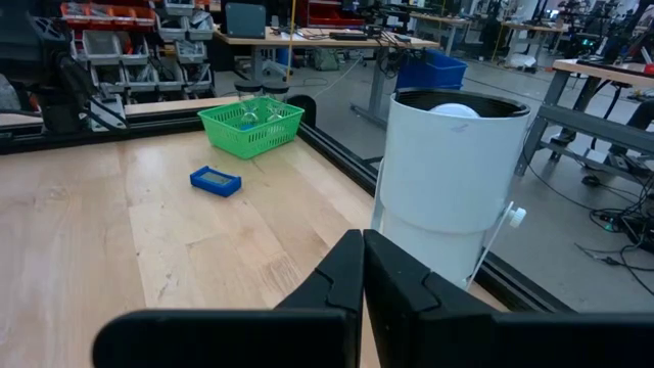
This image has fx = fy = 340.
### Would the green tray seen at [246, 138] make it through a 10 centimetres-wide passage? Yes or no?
No.

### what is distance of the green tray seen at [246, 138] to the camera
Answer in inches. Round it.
The green tray seen at [246, 138] sits about 20 inches away.

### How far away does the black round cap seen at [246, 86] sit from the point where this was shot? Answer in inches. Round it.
Around 23 inches.

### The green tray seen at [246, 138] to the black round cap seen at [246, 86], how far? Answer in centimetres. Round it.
Close to 13 centimetres.

